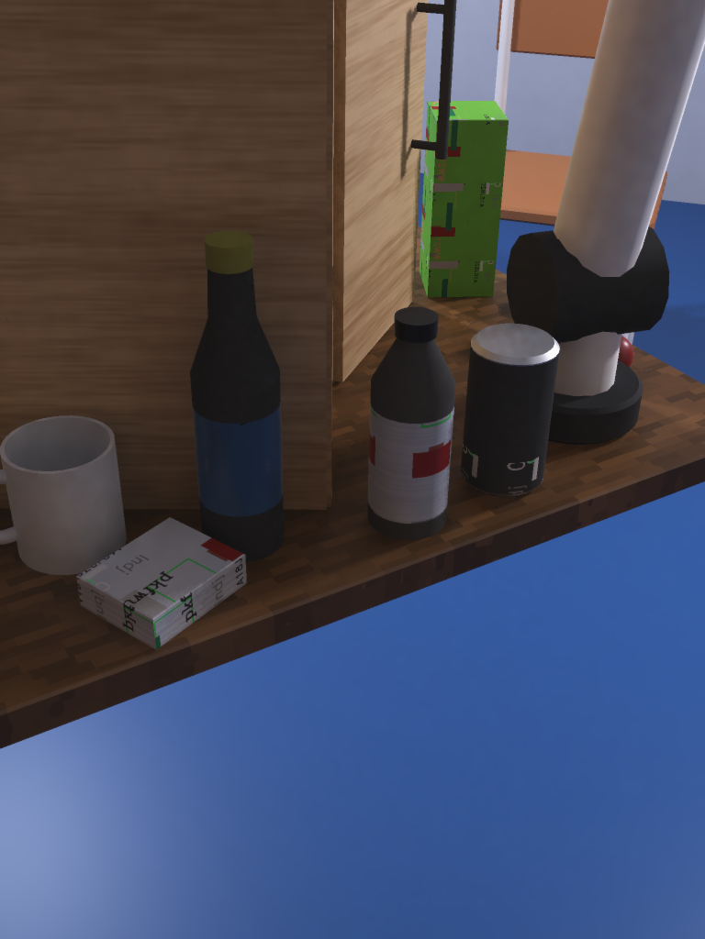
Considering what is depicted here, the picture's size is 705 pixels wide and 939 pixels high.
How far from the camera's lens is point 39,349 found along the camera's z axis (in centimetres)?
77.0

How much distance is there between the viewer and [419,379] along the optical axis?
0.751 metres

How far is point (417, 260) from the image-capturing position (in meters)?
1.273

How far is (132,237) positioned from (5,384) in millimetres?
149

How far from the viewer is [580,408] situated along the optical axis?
0.914m

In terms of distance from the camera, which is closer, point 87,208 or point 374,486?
point 87,208

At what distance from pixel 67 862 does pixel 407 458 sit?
3.220ft

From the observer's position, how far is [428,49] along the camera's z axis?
3.771 m

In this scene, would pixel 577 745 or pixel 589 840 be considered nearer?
pixel 589 840

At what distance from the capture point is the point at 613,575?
6.641 feet

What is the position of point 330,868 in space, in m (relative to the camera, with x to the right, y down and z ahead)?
(-0.030, 0.536, 1.479)

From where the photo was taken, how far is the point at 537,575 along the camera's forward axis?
2.021m

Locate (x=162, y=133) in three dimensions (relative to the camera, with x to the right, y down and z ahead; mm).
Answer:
(-119, -210, 690)

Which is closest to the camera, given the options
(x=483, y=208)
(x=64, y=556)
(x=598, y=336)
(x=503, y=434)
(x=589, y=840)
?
(x=64, y=556)

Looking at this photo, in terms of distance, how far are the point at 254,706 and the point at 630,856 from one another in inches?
23.58

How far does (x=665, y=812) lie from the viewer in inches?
61.64

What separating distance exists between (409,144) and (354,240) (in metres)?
0.149

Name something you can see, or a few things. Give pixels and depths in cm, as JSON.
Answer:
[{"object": "bottle", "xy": [237, 408], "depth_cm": 72.1}]
